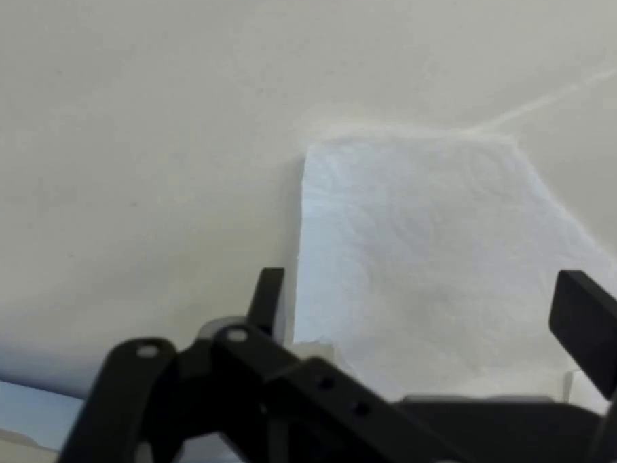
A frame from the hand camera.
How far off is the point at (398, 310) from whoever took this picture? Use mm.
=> 247
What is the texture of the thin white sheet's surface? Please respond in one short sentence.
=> The surface appears soft and slightly wrinkled.
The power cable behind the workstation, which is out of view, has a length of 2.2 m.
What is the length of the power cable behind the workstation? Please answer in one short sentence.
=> The power cable is 2.2 m long.
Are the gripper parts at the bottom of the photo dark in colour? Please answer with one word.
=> Yes
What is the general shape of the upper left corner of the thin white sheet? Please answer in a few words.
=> Roughly a right angle
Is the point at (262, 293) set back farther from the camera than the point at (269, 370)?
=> yes
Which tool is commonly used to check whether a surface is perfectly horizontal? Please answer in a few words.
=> A spirit level
